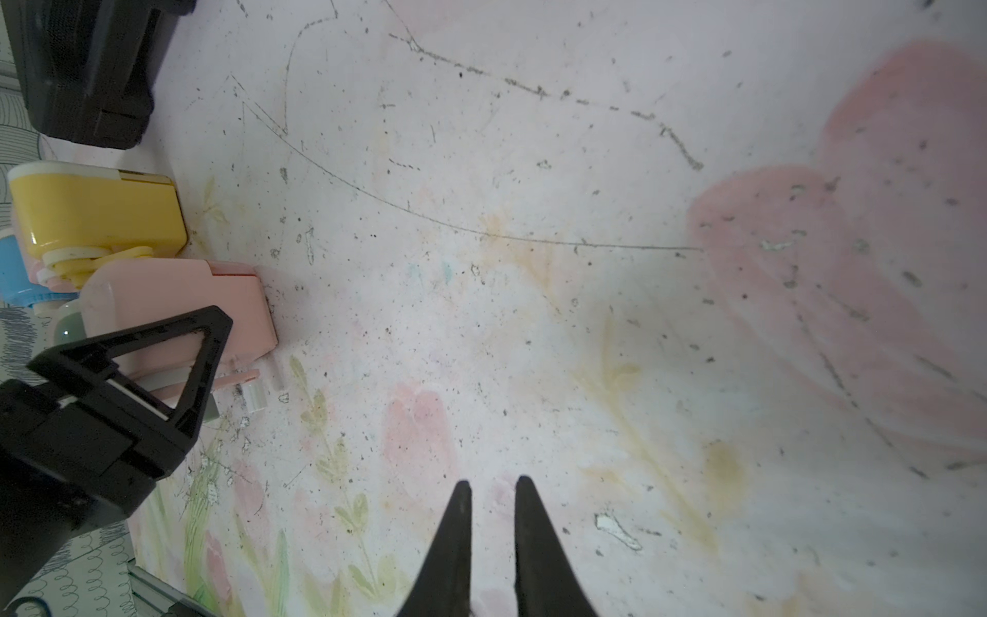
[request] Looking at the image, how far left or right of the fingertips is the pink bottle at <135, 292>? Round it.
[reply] Left by 20 cm.
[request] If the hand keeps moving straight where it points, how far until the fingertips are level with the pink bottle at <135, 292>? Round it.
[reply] 11 cm.
